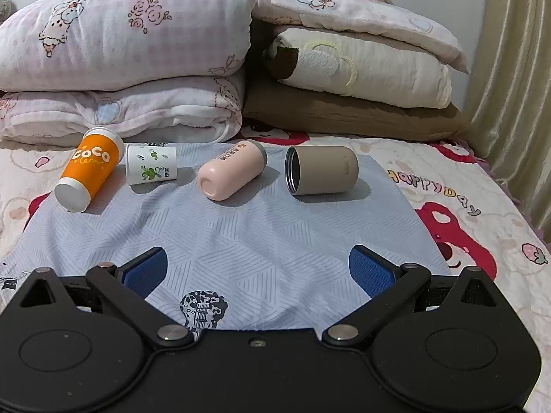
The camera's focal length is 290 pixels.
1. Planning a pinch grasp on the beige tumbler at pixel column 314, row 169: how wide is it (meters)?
I'd estimate 0.072 meters.
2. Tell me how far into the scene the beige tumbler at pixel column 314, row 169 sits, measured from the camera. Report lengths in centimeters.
The beige tumbler at pixel column 314, row 169 sits about 41.0 centimeters away.
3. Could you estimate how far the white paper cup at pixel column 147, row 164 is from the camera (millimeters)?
I'd estimate 410 millimeters.
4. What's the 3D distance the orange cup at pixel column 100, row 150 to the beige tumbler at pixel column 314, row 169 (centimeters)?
Roughly 33.2 centimeters in a straight line.
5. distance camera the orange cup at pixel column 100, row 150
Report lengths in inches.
It's roughly 15.9 inches from the lens.
